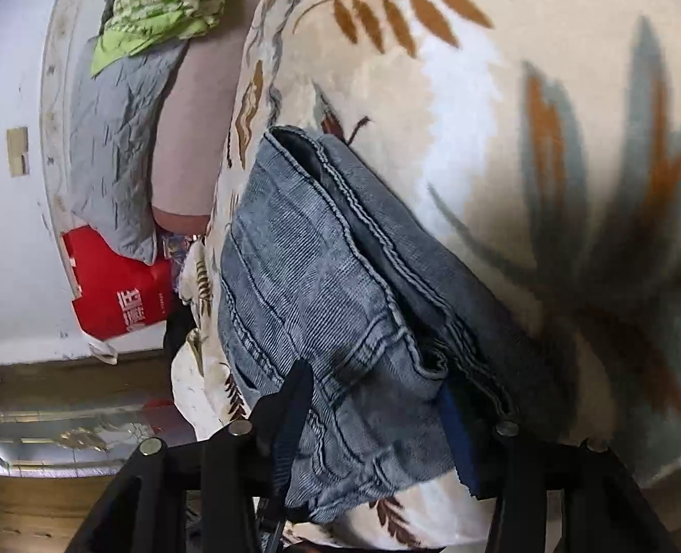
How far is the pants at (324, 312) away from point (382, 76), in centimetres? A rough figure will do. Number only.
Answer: 12
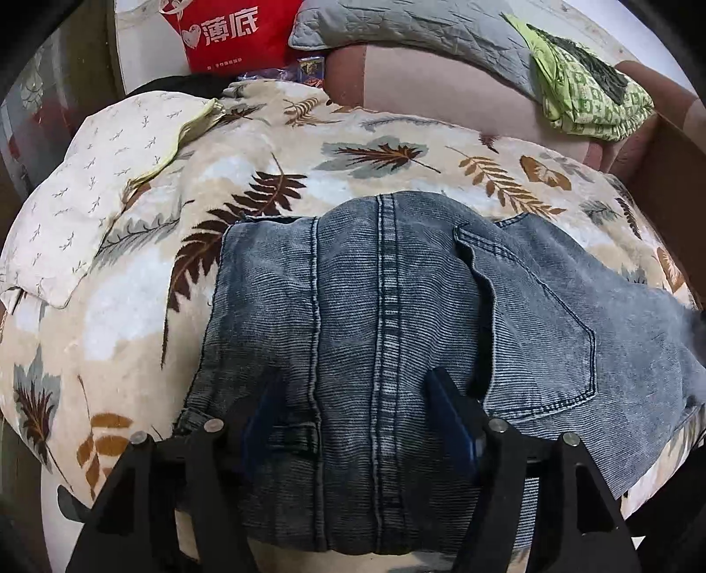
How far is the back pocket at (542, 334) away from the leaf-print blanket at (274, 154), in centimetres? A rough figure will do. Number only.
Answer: 31
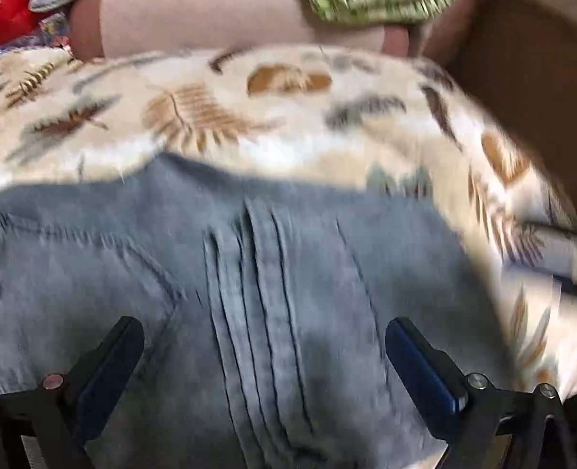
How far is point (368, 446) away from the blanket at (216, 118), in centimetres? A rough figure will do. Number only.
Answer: 32
